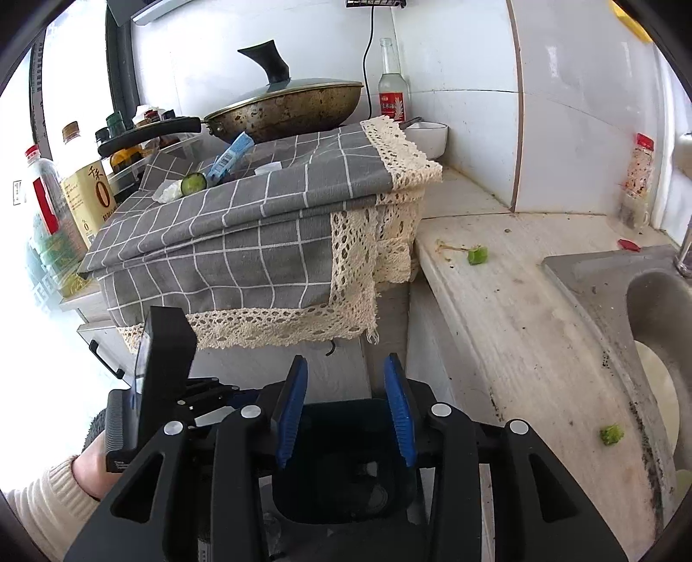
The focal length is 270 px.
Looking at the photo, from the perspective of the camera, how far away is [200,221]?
18.4 centimetres

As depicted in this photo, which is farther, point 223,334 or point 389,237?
point 223,334

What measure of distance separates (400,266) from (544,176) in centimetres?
21.2

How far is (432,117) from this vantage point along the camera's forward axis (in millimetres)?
405

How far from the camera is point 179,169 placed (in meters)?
0.339

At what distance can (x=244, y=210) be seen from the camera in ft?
0.599

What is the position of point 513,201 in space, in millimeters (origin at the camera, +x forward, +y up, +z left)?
(246, 103, -192)

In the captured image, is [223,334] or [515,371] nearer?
[515,371]

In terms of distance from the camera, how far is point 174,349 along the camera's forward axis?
0.120m

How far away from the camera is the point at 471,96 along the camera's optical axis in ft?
0.839

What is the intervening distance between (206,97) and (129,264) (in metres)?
0.590

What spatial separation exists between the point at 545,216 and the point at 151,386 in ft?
1.291

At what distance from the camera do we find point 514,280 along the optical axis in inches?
6.57

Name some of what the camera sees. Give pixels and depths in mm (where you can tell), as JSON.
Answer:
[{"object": "cream sleeve", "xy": [52, 497]}, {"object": "red cap", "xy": [629, 244]}, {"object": "glass bottle", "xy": [392, 86]}, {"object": "blue wrapper", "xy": [229, 157], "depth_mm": 255}, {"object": "wok", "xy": [286, 107], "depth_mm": 315}, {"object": "sink", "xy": [649, 302]}]

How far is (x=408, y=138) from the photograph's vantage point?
327 millimetres

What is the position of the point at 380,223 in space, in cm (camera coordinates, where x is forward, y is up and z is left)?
(20.5, 5.4, -2.8)

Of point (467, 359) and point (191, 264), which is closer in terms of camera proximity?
point (467, 359)

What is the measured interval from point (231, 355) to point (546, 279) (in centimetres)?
37.1
